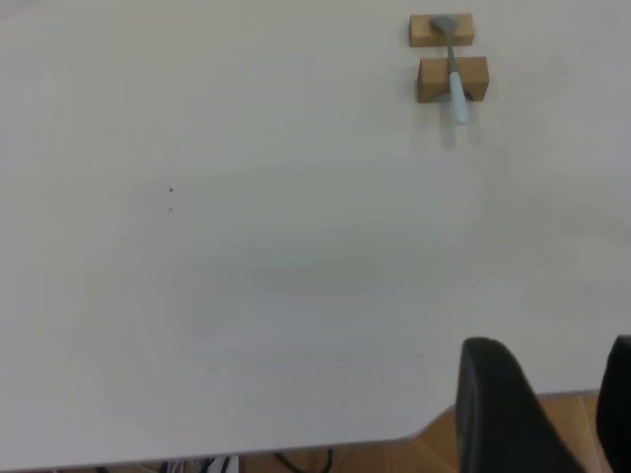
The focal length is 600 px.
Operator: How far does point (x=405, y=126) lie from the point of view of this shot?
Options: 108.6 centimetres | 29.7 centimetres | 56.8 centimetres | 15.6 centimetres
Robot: 56.8 centimetres
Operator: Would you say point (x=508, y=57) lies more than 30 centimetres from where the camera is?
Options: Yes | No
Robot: Yes
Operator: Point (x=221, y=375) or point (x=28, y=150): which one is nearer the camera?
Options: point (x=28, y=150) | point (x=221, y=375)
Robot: point (x=221, y=375)
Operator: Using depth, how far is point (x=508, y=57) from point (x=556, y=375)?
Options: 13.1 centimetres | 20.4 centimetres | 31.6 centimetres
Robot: 31.6 centimetres
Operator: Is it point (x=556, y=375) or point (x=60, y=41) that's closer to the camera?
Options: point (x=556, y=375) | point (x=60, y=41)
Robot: point (x=556, y=375)
